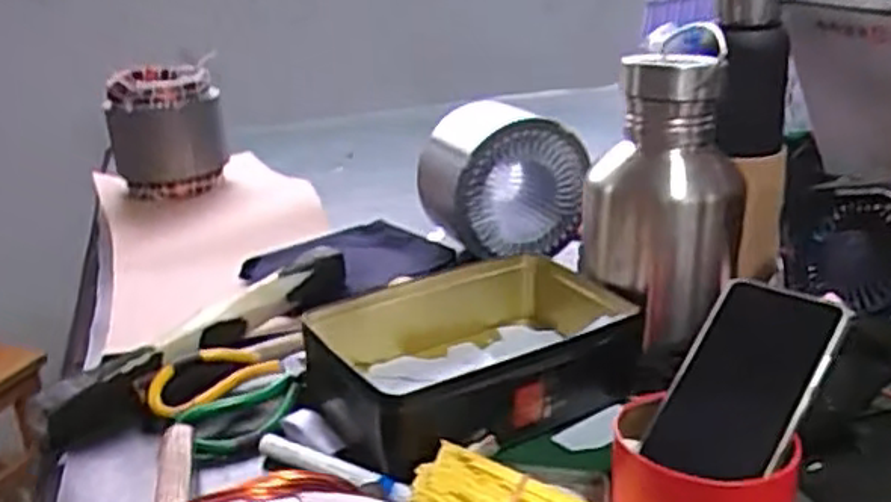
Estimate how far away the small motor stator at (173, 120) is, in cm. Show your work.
Edge pixels: (156, 65), (174, 198)
Actual size ≈ 18.2 cm
Size in pixels = √((174 - 156)² + (198 - 65)²) = 134 px
Focal length ≈ 900 px
Distance = focal length · actual size / size in pixels = 900 · 18.2 / 134 = 122.2 cm
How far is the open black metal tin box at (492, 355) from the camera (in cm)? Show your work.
Edge pixels: (310, 407), (640, 307)
Actual size ≈ 25.2 cm
Size in pixels = √((640 - 310)² + (407 - 307)²) = 345 px
Distance = focal length · actual size / size in pixels = 900 · 25.2 / 345 = 65.7 cm
